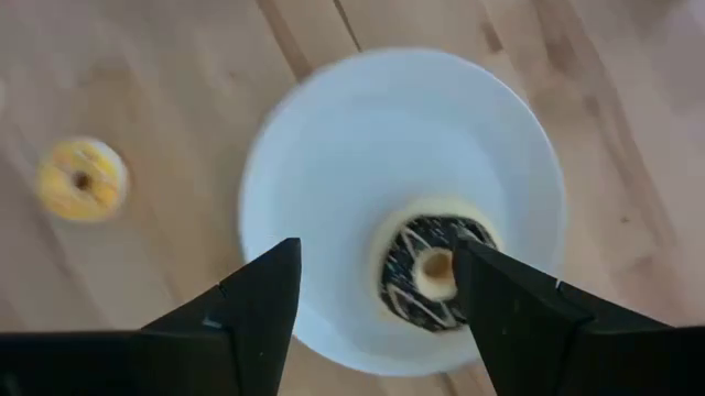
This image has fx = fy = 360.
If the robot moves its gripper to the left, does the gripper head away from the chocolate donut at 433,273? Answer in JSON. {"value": true}
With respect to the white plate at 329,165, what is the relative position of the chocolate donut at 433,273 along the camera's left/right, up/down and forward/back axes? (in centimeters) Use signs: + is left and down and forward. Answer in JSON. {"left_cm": -6.0, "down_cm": 6.3, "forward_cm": -1.9}
